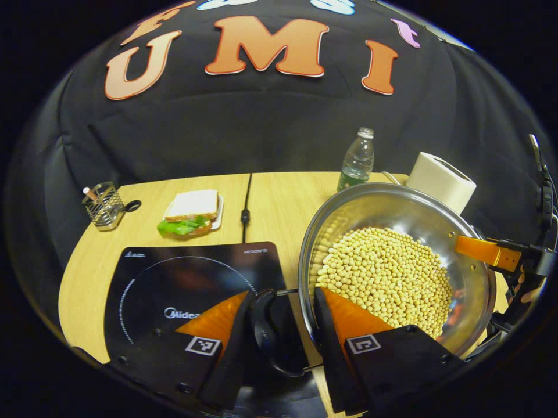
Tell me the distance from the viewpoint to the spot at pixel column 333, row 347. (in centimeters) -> Roughly 6.1 centimeters
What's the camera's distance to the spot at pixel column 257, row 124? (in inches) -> Roughly 21.1 inches
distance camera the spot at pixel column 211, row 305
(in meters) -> Roughly 0.182 meters
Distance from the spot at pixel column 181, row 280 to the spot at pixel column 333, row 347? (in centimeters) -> Roughly 21.4 centimeters
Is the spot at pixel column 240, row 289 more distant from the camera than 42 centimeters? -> No
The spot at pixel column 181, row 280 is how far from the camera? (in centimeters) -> Roughly 20.5 centimeters
